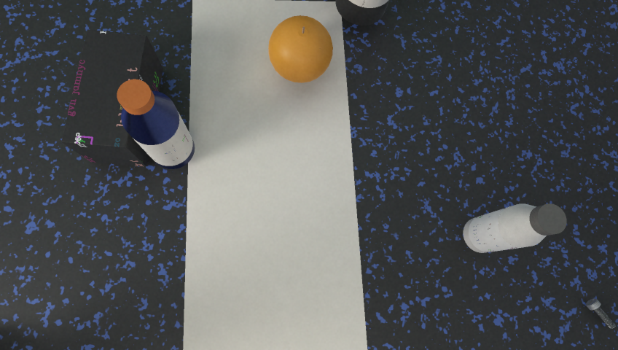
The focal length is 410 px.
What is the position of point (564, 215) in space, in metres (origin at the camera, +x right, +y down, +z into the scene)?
(0.251, 0.040, 0.402)

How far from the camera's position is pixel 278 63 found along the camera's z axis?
0.515 m

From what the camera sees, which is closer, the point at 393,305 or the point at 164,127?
the point at 164,127

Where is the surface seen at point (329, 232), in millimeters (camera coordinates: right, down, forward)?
(25, 72, 518)

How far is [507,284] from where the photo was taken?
1.716 ft

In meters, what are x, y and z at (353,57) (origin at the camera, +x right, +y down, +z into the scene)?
(0.063, -0.168, 0.585)

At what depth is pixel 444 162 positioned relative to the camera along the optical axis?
55.8cm

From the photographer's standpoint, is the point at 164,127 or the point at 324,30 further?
the point at 324,30

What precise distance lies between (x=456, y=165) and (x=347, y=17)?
0.263 meters

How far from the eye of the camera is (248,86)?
55.8 centimetres

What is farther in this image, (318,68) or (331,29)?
(331,29)

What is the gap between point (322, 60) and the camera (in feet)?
1.682

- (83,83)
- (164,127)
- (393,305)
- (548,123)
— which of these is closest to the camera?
(164,127)

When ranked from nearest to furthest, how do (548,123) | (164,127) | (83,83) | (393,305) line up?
(164,127)
(83,83)
(393,305)
(548,123)

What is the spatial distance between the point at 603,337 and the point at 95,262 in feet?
2.082

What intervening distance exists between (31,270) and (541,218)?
55.8cm

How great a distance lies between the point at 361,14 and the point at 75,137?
1.304 feet

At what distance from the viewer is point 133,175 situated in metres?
0.513

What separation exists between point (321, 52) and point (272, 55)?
6.1cm

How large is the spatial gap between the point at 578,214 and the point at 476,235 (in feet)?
0.566

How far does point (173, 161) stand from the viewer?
0.492 metres

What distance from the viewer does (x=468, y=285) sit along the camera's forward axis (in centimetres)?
51.8

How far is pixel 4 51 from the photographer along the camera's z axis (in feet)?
1.766
